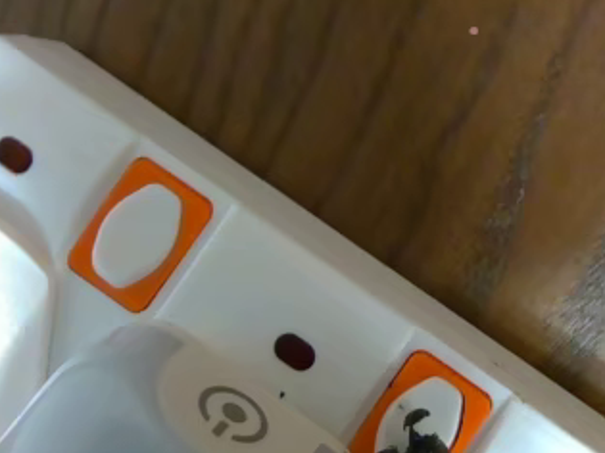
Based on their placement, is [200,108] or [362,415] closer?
[362,415]

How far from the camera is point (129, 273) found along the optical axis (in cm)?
10.3

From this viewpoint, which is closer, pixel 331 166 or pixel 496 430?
pixel 496 430

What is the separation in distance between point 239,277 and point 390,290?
2.5 centimetres

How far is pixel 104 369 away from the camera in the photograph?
0.079 m

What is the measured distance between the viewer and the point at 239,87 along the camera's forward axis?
0.118 metres

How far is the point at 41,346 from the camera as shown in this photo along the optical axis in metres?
0.108

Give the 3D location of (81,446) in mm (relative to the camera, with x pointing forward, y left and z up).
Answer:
(74, 25, -25)

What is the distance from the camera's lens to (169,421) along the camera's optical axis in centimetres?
7.3

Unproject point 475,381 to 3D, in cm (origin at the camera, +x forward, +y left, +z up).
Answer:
(9.5, -2.8, -2.5)

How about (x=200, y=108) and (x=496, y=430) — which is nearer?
(x=496, y=430)

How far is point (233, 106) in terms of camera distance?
0.119 metres

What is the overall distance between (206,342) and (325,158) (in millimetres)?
39

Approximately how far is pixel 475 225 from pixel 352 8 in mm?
43

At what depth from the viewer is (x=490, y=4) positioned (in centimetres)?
10.1

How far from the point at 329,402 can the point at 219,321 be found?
22 millimetres

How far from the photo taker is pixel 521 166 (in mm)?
104

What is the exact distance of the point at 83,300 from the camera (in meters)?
0.105

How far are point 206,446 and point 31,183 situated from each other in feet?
0.185

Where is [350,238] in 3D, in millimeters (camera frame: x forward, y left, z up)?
(117, -9, -2)

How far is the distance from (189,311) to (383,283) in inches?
1.26
